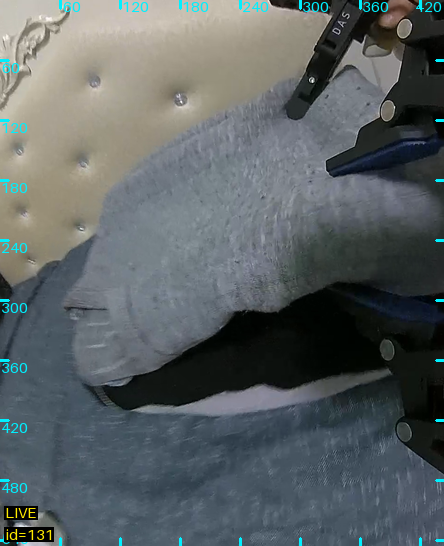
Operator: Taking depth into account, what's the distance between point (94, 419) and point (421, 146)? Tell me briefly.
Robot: Somewhere around 0.364 meters.
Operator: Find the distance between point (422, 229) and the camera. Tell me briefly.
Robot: Around 0.078 meters.
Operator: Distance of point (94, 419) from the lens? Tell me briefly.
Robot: Approximately 0.281 meters.
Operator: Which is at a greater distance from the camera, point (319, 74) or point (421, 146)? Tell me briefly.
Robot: I'd go with point (319, 74).
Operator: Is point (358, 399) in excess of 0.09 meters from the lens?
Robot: yes
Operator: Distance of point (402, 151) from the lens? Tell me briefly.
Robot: That's 0.064 meters.
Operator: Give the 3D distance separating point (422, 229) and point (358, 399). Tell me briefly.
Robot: That's roughly 0.139 meters.
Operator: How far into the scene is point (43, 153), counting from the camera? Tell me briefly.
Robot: 0.401 meters.
